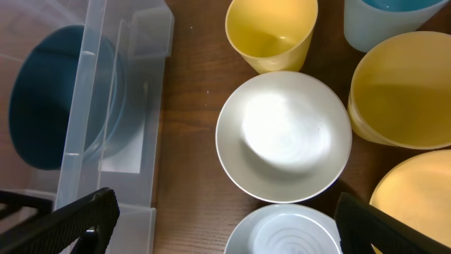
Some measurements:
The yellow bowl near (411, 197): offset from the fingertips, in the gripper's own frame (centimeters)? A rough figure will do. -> right by 17, down by 7 and forward by 9
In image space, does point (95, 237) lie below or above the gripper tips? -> below
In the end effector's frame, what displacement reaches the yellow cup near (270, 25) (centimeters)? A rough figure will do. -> right by 5, up by 7 and forward by 20
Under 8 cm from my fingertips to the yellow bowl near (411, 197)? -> no
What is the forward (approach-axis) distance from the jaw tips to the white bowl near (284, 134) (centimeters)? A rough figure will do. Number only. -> 15
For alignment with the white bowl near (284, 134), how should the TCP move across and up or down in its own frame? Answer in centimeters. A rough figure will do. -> right by 6 and down by 4
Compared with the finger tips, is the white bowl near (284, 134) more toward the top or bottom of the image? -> top
